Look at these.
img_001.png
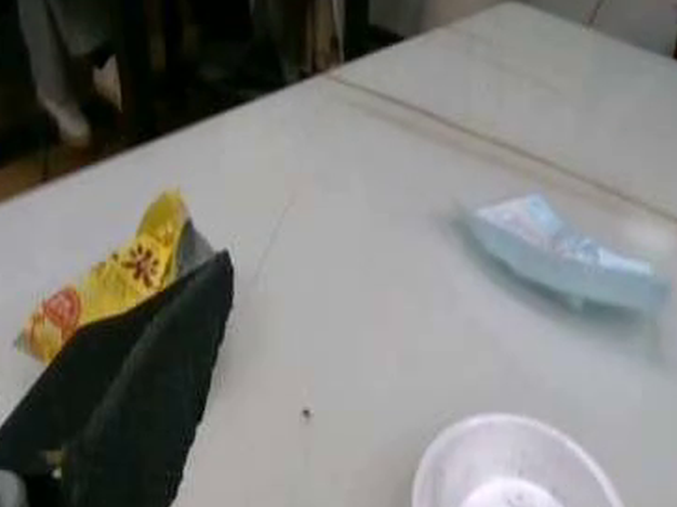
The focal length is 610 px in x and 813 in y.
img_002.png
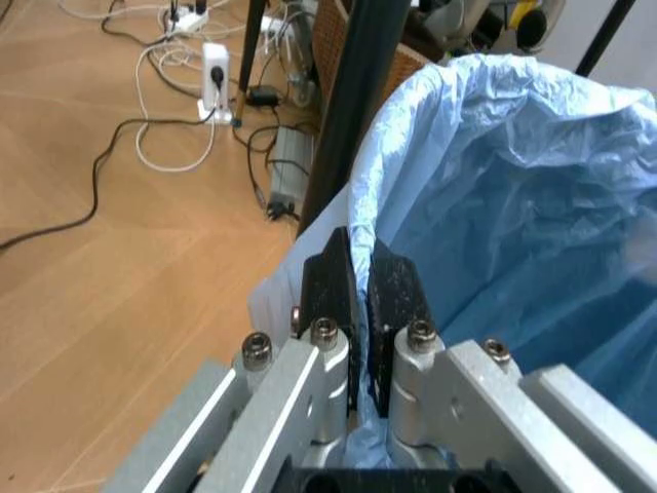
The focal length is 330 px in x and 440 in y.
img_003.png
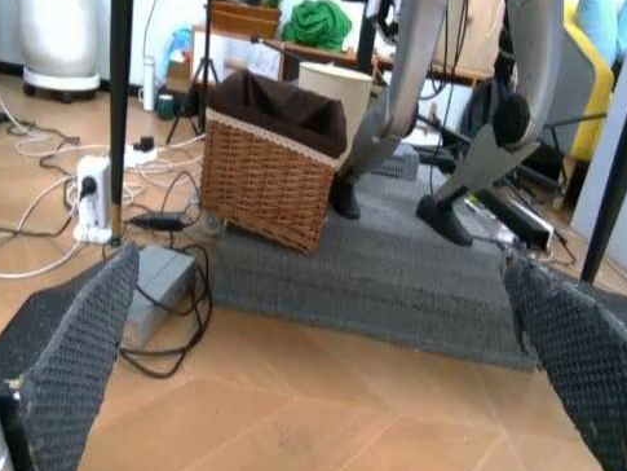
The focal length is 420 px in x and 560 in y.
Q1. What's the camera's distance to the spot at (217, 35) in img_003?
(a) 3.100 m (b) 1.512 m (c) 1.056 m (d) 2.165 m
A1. d

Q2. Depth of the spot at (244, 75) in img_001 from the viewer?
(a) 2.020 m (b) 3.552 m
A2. a

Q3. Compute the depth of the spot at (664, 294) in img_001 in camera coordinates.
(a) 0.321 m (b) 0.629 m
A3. a

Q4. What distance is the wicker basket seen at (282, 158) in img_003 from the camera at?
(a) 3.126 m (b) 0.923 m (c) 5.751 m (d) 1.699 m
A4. b

